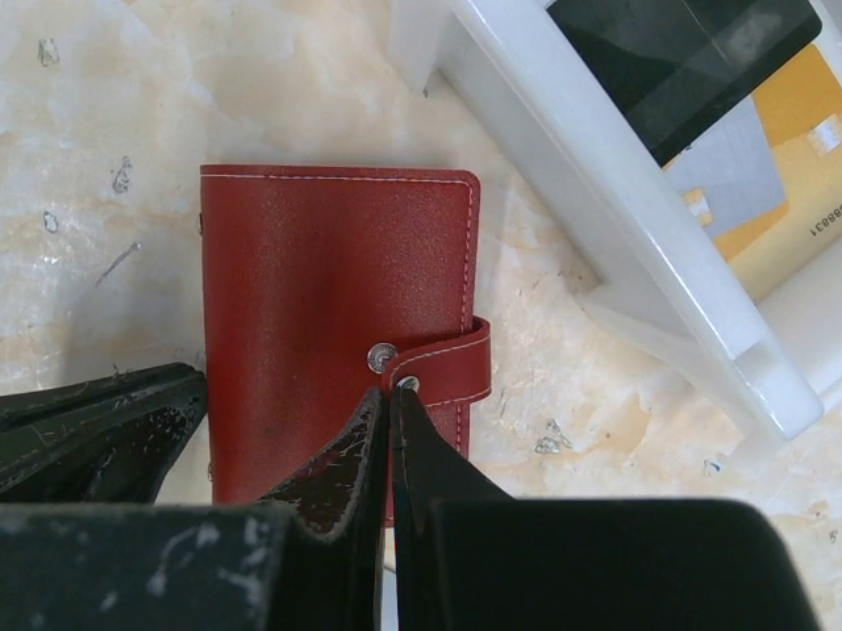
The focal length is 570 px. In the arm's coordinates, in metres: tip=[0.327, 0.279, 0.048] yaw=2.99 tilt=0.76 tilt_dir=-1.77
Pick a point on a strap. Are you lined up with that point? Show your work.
Strap: at (447, 364)
Where the gripper would land if it went straight down: (390, 373)
Offset right in the image ≈ 0.015 m
Offset up in the image ≈ 0.007 m
Image right, in the arm's axes = (cos(yaw), sin(yaw)) = (cos(2.99), sin(2.99)) = (-0.989, 0.151)
Image up, in the arm's axes = (-sin(yaw), cos(yaw)) = (-0.151, -0.989)
Move = offset right × image right + offset up × image up = 0.015 × (-0.989, 0.151) + 0.007 × (-0.151, -0.989) = (-0.016, -0.005) m
Target = tip + move = (0.327, 0.279) + (-0.016, -0.005) = (0.311, 0.274) m
Length of the move = √((-0.016)² + (-0.005)²) = 0.017 m
Lined up (within 0.02 m)? 0.017 < 0.02, so yes
